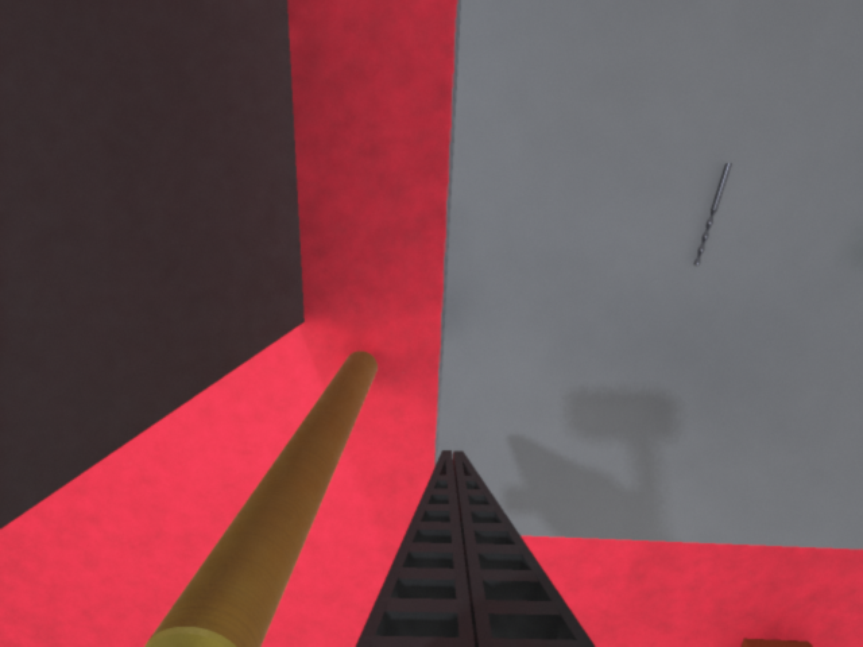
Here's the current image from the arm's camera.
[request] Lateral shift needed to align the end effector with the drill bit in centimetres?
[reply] right 16.4
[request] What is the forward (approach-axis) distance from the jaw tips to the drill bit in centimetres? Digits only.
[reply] 9.6
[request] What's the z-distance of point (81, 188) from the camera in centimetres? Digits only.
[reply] 33.3
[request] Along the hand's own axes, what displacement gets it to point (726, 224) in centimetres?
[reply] right 17.6, up 9.8 and forward 9.9
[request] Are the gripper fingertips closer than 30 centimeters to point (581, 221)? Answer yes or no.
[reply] Yes
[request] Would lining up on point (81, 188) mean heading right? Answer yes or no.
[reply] No
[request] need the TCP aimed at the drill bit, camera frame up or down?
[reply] up
